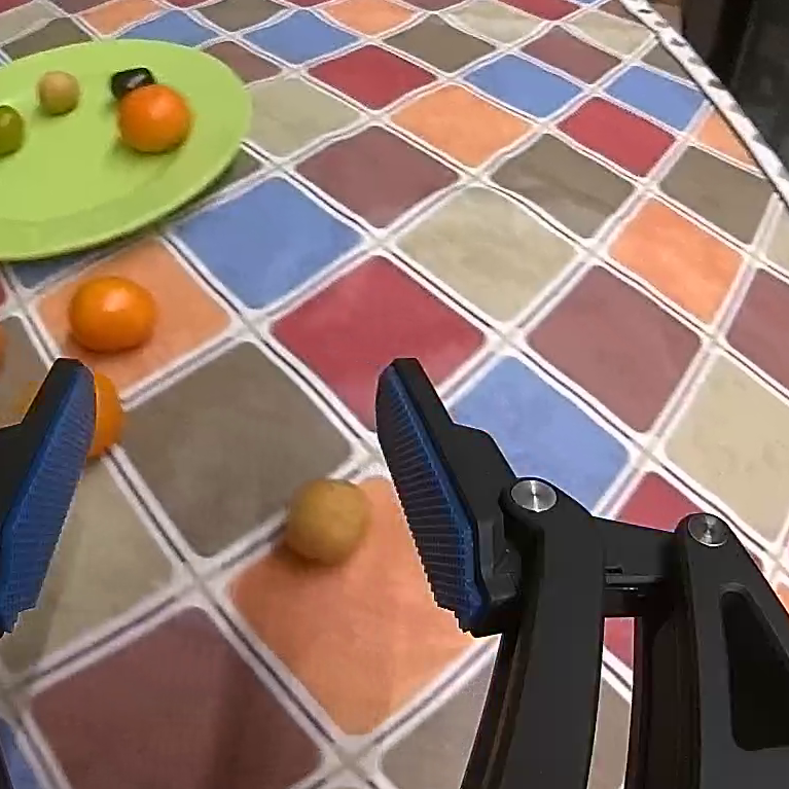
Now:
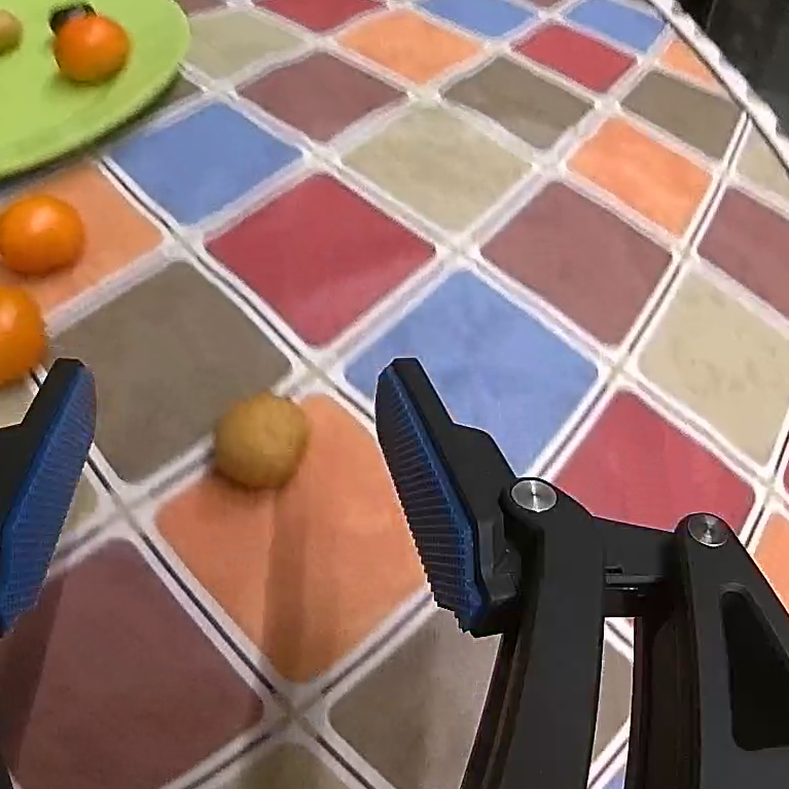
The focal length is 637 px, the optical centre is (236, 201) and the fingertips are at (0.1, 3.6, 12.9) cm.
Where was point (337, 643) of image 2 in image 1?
[391, 700]
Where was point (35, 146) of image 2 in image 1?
[101, 219]
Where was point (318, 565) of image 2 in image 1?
[375, 632]
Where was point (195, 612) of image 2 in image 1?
[264, 674]
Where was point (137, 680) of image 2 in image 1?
[209, 733]
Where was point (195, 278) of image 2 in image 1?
[261, 361]
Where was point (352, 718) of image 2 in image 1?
[401, 765]
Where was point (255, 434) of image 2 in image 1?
[321, 515]
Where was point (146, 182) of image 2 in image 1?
[212, 263]
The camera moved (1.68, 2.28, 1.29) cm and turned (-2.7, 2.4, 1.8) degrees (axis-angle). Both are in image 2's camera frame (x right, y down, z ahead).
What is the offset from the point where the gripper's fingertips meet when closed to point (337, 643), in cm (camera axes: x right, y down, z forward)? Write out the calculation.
Match in image 1: (391, 700)
Lens distortion: too large to triangulate
Depth by eye ≈ 13.5 cm
Right of the camera ≈ 2.7 cm
Down from the camera ≈ 11.5 cm
Offset = (right, down, depth) - fingertips = (2.7, 11.5, 13.5) - (0.1, 3.6, 12.9) = (2.6, 7.9, 0.6) cm
If I closed now, would that point be between the fingertips? no
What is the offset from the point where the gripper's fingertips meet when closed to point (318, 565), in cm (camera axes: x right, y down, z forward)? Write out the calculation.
Match in image 1: (375, 632)
Lens distortion: too large to triangulate
Depth by eye ≈ 15.3 cm
Right of the camera ≈ 2.3 cm
Down from the camera ≈ 10.0 cm
Offset = (right, down, depth) - fingertips = (2.3, 10.0, 15.3) - (0.1, 3.6, 12.9) = (2.2, 6.4, 2.4) cm
If I closed now, would that point be between the fingertips? no
